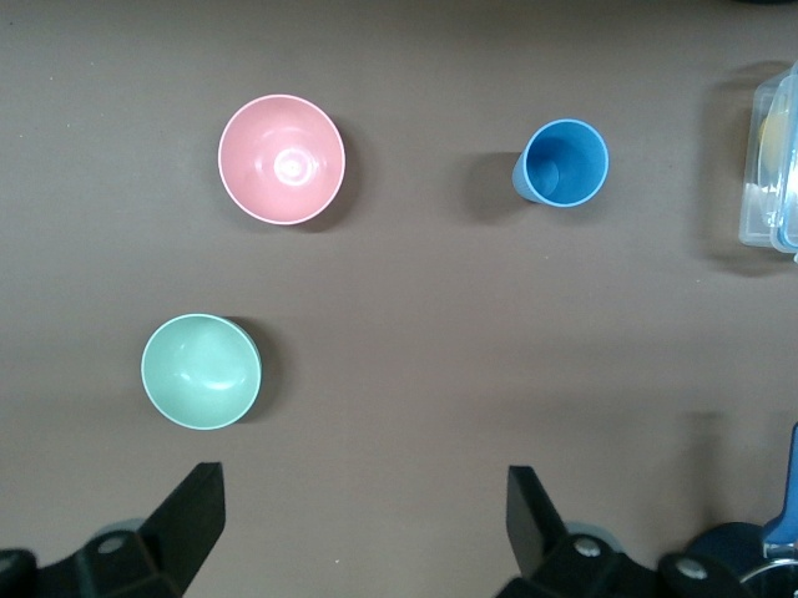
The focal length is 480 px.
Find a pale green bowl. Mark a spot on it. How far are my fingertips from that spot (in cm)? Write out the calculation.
Where the fingertips would meet: pixel (370, 476), depth ≈ 16.4 cm
Pale green bowl: pixel (201, 361), depth ≈ 58.9 cm
Forward = object depth - fingertip depth = 58.9 - 16.4 = 42.5 cm
Right of the fingertips ≈ -23.5 cm
Down from the fingertips ≈ 1.5 cm
Total distance = √(forward² + right² + down²) = √(42.5² + (-23.5)² + 1.5²) = 48.6 cm
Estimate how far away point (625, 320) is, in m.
0.59
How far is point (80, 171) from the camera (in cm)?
56.9
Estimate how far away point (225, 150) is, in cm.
52.5
